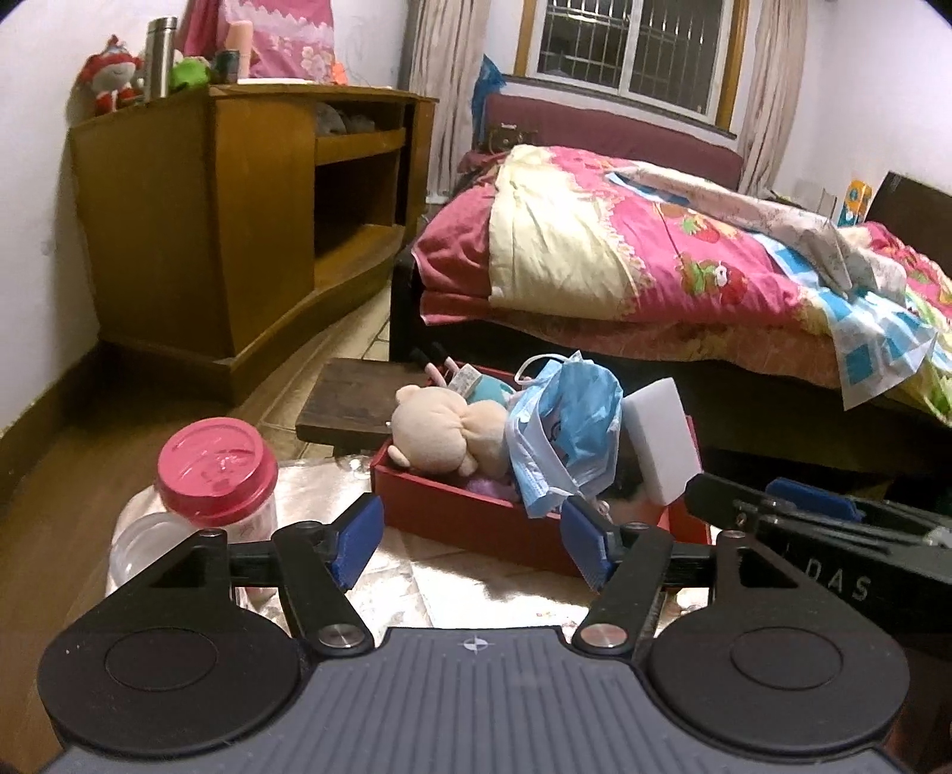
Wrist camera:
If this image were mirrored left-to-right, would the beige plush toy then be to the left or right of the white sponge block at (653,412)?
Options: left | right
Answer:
right
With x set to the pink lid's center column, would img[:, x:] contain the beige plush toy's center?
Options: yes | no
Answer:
yes
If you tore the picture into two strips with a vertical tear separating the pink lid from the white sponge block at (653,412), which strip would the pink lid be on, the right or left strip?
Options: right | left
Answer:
left
